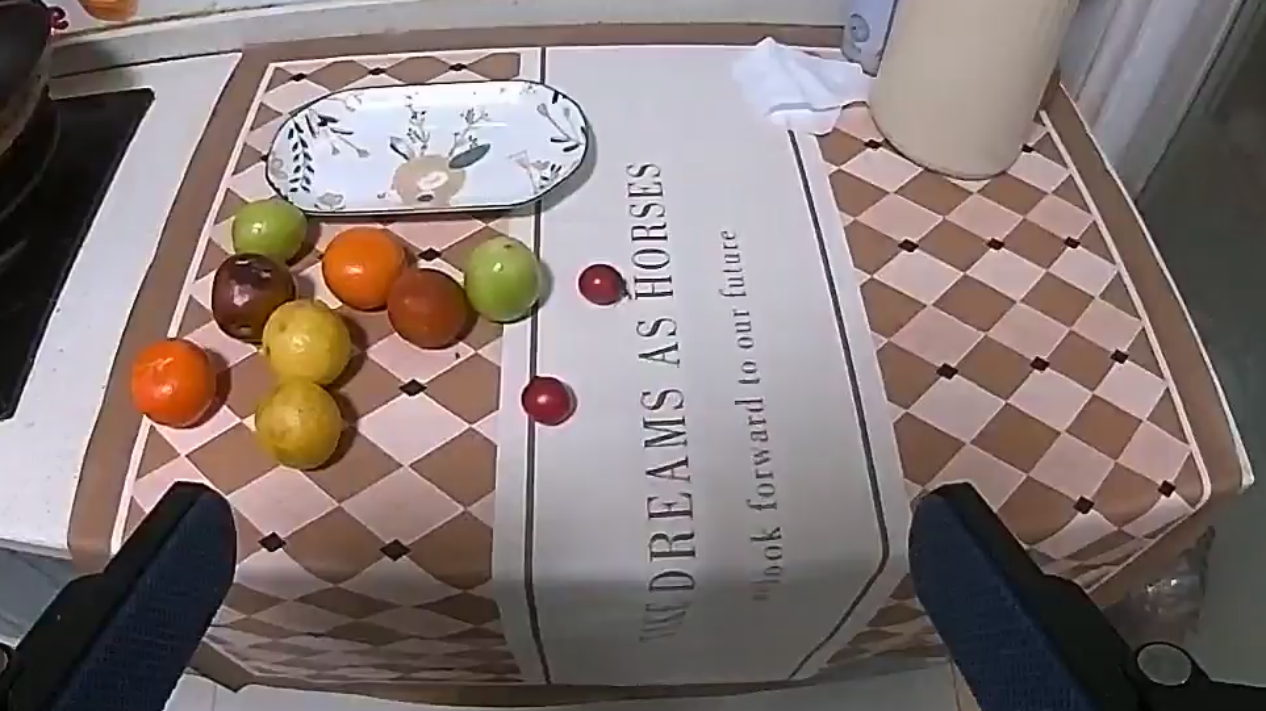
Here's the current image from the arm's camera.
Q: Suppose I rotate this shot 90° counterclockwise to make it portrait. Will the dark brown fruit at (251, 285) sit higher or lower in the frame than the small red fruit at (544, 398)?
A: Lower.
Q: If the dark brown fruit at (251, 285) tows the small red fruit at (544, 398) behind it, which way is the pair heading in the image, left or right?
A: Left.
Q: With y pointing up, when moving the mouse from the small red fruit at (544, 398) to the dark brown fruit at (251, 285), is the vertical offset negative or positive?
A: Positive.
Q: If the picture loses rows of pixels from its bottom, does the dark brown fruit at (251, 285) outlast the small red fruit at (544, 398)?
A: Yes.
